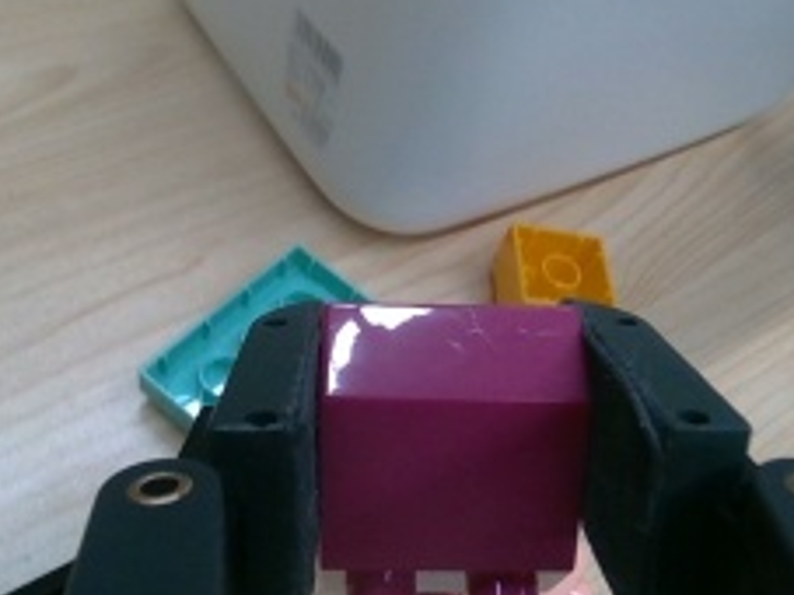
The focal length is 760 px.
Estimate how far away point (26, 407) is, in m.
0.197
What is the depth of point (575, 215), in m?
0.288
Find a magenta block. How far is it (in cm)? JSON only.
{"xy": [452, 421], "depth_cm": 9.1}
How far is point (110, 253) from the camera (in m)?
0.230
